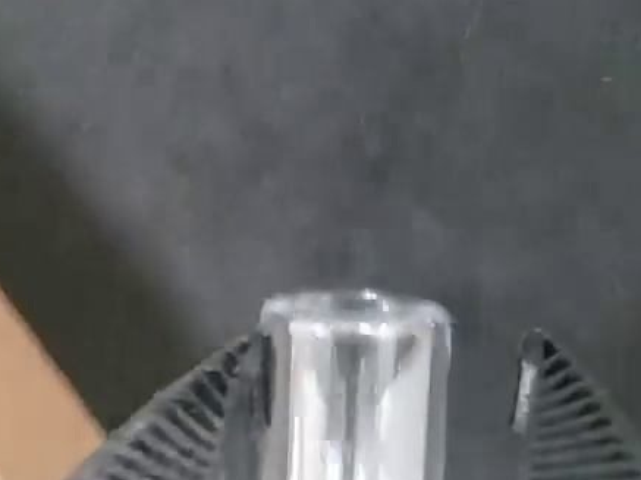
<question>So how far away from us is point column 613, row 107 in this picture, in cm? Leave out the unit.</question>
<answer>15.8</answer>
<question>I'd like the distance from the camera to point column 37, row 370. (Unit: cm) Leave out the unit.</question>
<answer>16.1</answer>
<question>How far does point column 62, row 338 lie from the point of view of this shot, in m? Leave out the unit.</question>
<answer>0.176</answer>
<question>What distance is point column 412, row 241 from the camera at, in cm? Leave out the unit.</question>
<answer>16.4</answer>
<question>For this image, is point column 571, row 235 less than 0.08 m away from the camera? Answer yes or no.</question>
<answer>No.</answer>
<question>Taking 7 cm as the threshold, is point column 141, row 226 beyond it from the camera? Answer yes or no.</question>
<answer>Yes.</answer>
